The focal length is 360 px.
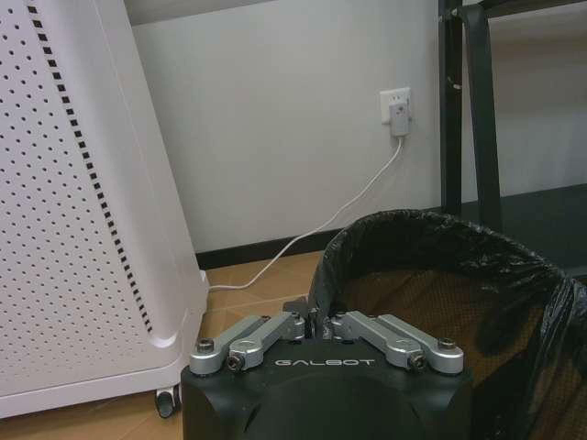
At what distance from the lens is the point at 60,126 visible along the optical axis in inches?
17.74

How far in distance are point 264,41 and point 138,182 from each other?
0.567 metres

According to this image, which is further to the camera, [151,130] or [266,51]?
[266,51]

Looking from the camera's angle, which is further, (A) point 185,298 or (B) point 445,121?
(B) point 445,121

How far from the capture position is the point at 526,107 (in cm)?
101.9

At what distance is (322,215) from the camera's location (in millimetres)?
1101

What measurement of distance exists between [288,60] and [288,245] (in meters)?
0.507

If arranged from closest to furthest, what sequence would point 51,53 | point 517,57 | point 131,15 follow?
1. point 51,53
2. point 131,15
3. point 517,57

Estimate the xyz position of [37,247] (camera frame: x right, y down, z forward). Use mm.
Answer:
(-365, 27, 504)

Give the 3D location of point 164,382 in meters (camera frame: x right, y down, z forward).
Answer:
(-0.221, 0.261, 0.606)

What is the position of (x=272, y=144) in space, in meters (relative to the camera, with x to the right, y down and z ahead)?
(-0.064, -0.235, 1.013)

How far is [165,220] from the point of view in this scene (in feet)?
2.181

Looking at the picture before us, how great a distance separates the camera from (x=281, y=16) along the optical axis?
0.896m

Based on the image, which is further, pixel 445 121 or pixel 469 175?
pixel 469 175

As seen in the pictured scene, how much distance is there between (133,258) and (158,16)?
670 mm

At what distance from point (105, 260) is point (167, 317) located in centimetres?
14.1

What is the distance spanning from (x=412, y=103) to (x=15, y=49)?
2.891 feet

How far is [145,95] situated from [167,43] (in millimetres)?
314

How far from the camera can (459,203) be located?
97.9 centimetres

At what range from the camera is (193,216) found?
1.076 metres

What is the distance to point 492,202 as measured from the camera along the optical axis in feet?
2.542

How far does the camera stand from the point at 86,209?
1.612 feet

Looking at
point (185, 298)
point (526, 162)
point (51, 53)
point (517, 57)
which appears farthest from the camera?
point (526, 162)
